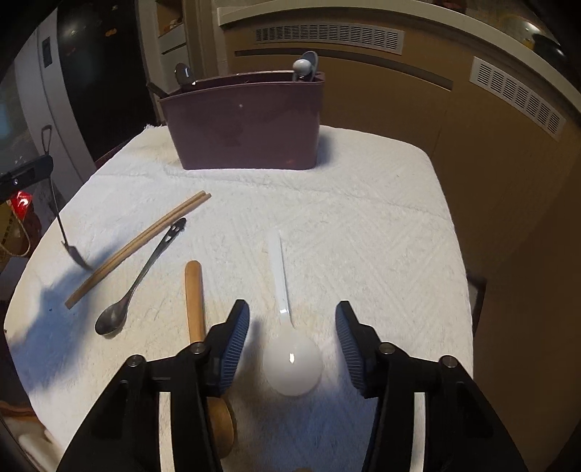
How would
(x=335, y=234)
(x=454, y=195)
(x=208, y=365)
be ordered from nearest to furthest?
(x=208, y=365), (x=335, y=234), (x=454, y=195)

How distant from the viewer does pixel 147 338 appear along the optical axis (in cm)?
13.3

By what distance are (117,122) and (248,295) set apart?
8.113ft

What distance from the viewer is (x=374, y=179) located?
23.8 centimetres

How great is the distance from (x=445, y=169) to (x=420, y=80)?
26.9cm

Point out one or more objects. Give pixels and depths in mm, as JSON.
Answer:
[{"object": "wooden spoon", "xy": [194, 294], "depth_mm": 152}, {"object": "metal spoon", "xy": [112, 318], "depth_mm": 136}, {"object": "white plastic spoon", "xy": [292, 359], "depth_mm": 127}, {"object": "white towel", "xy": [363, 218], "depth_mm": 201}]

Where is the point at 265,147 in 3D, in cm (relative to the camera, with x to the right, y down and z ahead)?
(-2.9, -10.9, 23.1)

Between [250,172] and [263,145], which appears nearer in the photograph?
[263,145]

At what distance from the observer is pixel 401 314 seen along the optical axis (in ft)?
0.47

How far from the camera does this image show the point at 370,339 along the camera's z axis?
8.0 centimetres

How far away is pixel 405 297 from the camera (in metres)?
0.15

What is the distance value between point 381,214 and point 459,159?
0.52 metres

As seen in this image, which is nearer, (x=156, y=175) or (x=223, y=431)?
(x=223, y=431)

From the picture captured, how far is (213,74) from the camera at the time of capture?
76.4 cm

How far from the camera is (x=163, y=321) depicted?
14.2 centimetres

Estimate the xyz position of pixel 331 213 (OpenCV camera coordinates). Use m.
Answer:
(0.037, -0.030, 0.204)

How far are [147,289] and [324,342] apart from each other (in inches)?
5.76

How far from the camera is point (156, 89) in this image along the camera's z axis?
0.597ft
